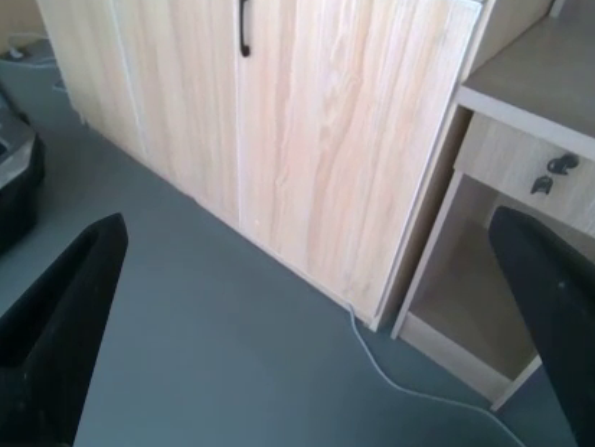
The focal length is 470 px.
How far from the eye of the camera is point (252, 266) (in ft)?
3.843

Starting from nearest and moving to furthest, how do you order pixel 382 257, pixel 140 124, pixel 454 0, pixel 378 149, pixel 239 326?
1. pixel 454 0
2. pixel 378 149
3. pixel 382 257
4. pixel 239 326
5. pixel 140 124

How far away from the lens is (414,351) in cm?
108.2

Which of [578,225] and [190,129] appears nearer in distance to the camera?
[578,225]

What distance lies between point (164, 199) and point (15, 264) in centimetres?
40.2

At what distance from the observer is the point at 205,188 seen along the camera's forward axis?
3.880 ft

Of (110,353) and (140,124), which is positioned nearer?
(110,353)

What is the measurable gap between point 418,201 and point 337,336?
1.343 ft

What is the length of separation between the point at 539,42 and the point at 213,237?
0.798 metres

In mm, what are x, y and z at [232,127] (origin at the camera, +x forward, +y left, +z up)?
(991, 136, 198)

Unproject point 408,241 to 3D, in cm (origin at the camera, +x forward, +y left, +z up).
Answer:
(87.4, -19.7, -3.3)

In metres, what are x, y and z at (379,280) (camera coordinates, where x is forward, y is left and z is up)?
(0.970, -0.162, -0.115)

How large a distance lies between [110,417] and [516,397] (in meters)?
0.839

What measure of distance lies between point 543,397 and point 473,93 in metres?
0.716

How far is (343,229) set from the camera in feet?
3.125

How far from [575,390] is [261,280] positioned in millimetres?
1062

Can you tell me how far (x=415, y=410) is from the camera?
98.8 cm

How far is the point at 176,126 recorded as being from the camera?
3.667ft

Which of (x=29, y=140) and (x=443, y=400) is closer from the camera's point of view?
(x=443, y=400)

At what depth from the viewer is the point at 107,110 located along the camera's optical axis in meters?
1.281

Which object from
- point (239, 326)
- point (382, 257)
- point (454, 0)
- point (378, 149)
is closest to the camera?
point (454, 0)

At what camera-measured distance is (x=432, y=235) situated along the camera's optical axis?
2.824 feet

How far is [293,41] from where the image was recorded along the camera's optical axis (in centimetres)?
78.5
